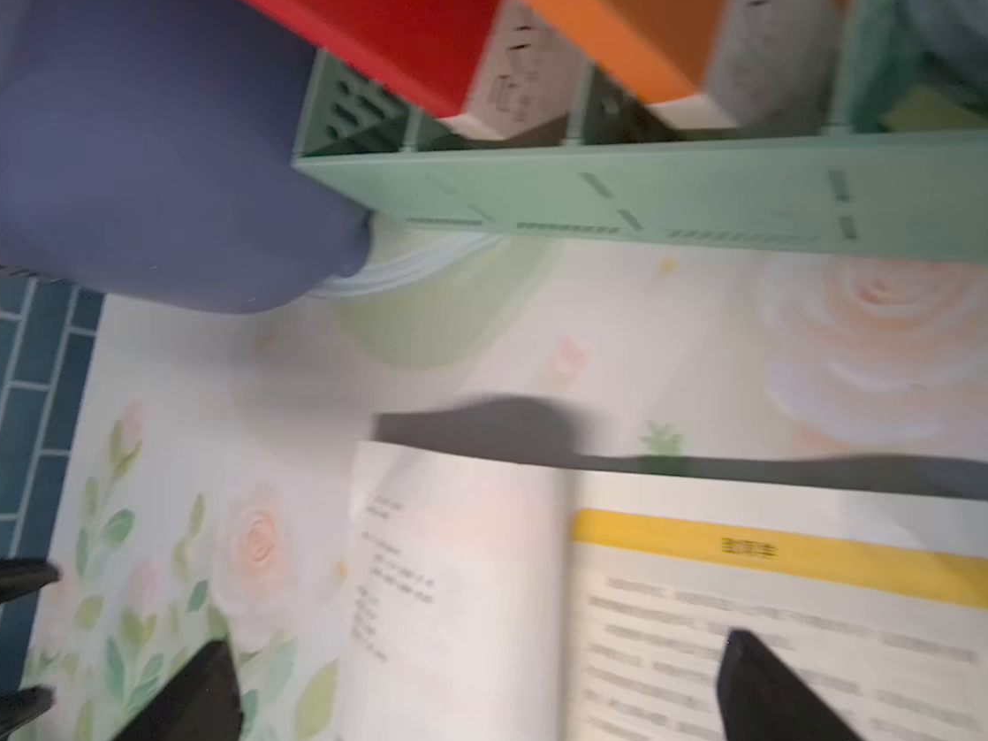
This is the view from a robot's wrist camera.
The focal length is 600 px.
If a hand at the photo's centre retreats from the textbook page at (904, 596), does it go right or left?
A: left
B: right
A: left

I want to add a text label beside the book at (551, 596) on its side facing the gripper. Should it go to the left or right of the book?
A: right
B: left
B: left

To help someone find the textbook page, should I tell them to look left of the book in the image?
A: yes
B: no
B: no

